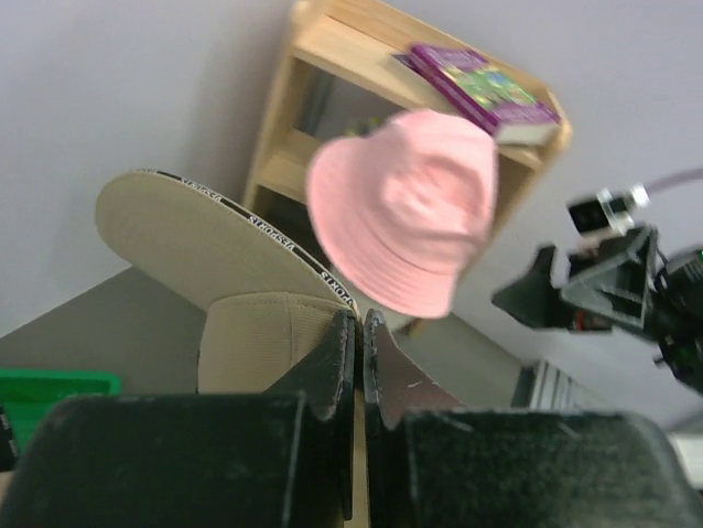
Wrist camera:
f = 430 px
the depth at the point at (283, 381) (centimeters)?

8.6 cm

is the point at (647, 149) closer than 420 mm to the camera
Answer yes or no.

No

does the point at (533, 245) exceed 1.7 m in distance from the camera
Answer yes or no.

No

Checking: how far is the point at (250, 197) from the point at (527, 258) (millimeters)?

551 mm

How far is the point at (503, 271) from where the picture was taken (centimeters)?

89.8 cm

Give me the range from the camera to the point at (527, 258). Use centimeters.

86.3 cm

